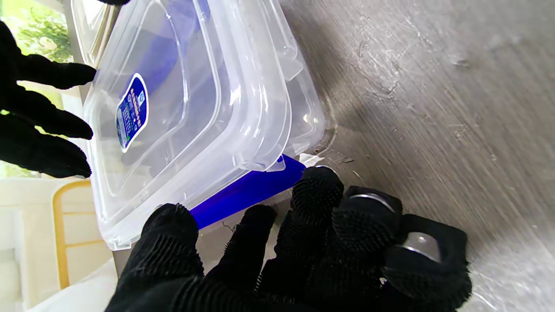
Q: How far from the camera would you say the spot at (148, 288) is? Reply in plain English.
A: The camera's distance to the spot at (148, 288) comes out to 6 centimeters.
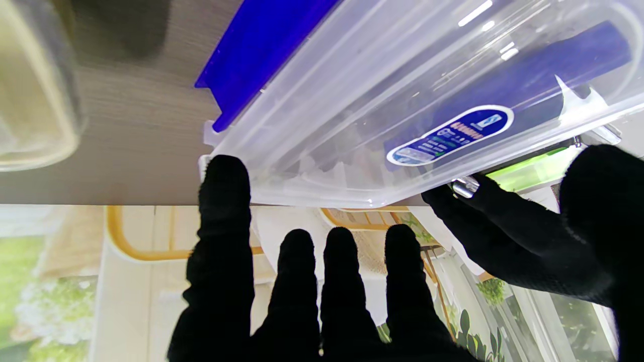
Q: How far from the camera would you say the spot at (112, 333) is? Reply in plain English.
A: The camera's distance to the spot at (112, 333) comes out to 28 centimeters.
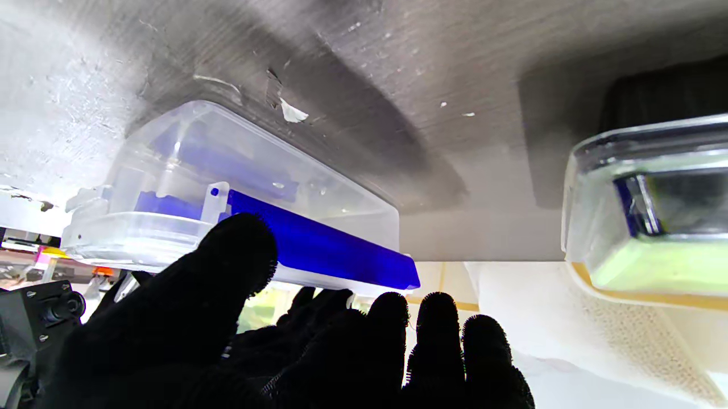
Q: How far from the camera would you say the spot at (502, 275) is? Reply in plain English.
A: The camera's distance to the spot at (502, 275) comes out to 45 centimeters.
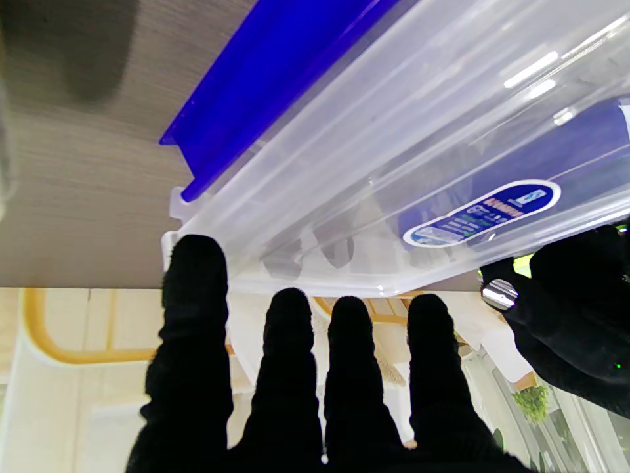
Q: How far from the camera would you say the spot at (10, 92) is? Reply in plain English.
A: The camera's distance to the spot at (10, 92) comes out to 13 centimeters.
